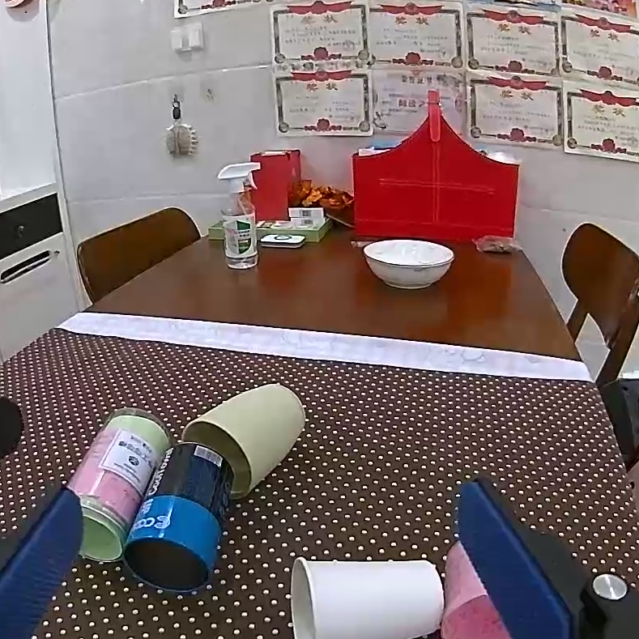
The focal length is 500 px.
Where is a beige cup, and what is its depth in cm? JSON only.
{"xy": [255, 428], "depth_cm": 41.3}
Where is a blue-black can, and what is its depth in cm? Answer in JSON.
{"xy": [174, 537], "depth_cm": 31.1}
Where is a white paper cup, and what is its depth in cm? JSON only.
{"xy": [349, 607], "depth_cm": 25.6}
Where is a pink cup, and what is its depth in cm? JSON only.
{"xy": [475, 632], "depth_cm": 26.0}
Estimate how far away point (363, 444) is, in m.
0.479
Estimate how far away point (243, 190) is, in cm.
97.1
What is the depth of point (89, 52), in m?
1.385
